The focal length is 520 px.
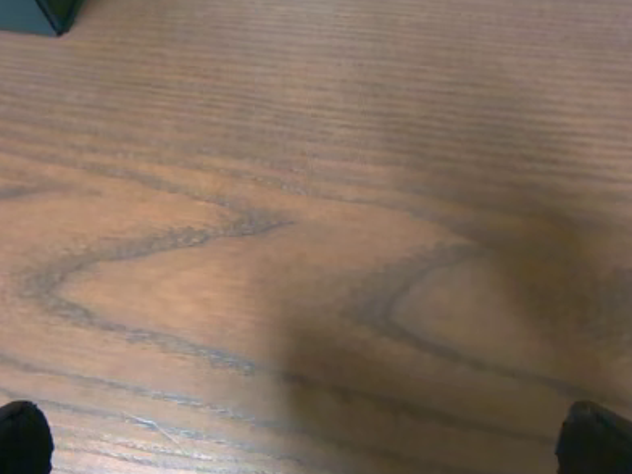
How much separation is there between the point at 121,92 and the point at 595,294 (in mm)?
231

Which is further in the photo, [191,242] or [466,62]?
[466,62]

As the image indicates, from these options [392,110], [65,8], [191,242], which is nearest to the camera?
[191,242]

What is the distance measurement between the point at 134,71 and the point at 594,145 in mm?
220

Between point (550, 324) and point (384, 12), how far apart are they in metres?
0.172

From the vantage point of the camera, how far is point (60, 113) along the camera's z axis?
0.823 feet

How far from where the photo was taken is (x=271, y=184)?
0.233 metres

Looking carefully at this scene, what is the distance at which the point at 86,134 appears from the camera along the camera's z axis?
0.246 m

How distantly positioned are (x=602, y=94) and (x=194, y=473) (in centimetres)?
24.1

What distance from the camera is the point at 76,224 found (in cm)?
22.7

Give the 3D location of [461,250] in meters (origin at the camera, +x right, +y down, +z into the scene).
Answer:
(0.060, 0.006, 0.218)

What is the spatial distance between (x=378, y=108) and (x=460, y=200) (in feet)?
0.192

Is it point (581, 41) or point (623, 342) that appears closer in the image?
point (623, 342)

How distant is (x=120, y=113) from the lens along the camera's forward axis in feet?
0.820

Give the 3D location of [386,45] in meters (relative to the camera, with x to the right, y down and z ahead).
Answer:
(0.034, -0.094, 0.261)

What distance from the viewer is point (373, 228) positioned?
22.3cm

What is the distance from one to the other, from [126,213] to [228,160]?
0.051 m

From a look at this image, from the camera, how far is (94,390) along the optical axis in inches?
7.82

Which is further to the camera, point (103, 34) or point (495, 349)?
point (103, 34)

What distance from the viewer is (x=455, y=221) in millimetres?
223

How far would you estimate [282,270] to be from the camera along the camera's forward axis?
0.216m

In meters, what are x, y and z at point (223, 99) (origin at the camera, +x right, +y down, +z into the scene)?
(-0.045, -0.066, 0.252)

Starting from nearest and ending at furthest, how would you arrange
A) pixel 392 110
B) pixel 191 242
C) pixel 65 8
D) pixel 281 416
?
pixel 281 416, pixel 191 242, pixel 392 110, pixel 65 8
